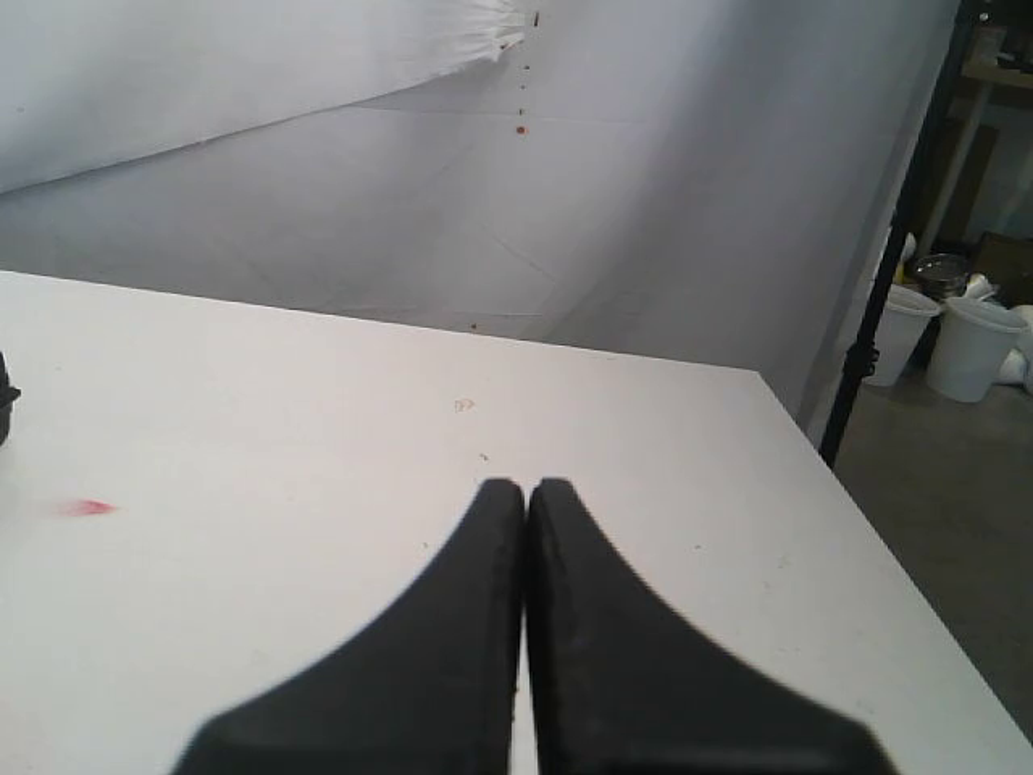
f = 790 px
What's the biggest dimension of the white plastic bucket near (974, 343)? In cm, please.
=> about 30.3 cm
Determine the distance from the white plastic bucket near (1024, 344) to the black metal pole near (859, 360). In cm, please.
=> about 186.7 cm
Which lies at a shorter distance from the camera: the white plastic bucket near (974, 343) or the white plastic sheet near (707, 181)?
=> the white plastic sheet
